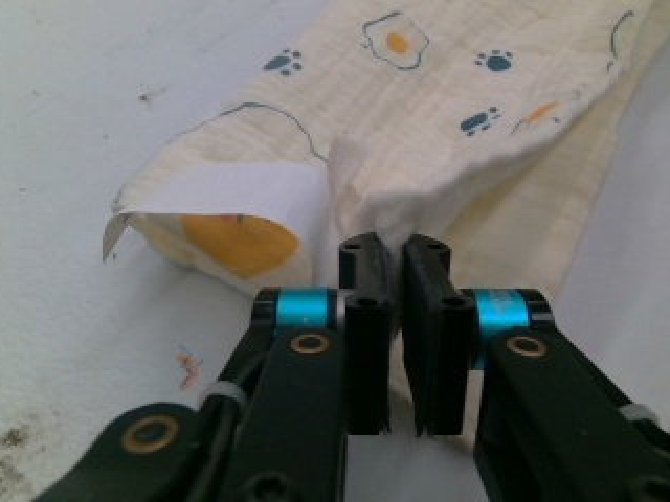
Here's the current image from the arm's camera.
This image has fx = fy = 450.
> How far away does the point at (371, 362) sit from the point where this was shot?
The point at (371, 362) sits about 7.9 cm away.
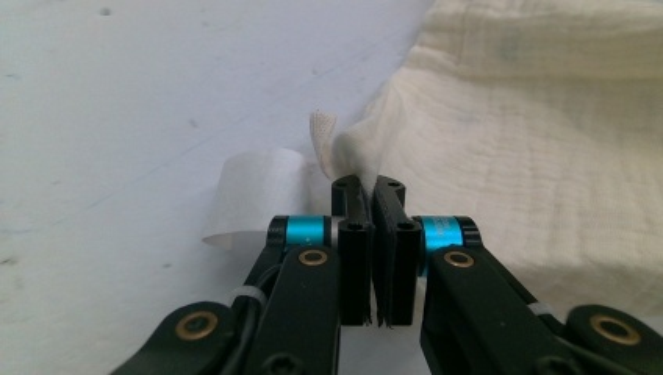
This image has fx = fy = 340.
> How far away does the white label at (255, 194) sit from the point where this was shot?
The white label at (255, 194) sits about 9.9 cm away.
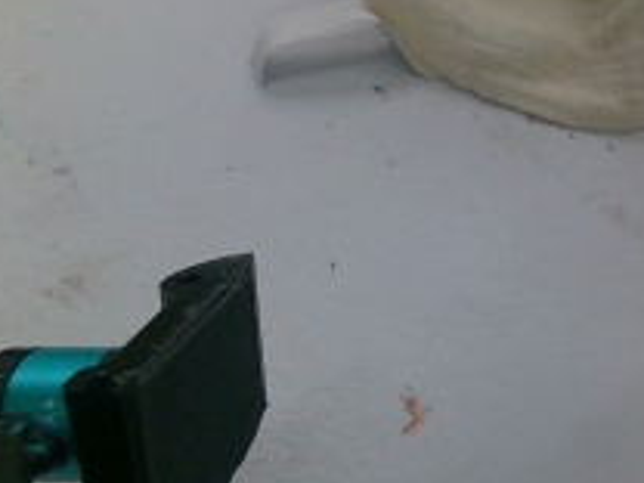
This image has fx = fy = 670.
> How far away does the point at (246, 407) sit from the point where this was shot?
The point at (246, 407) sits about 9.8 cm away.
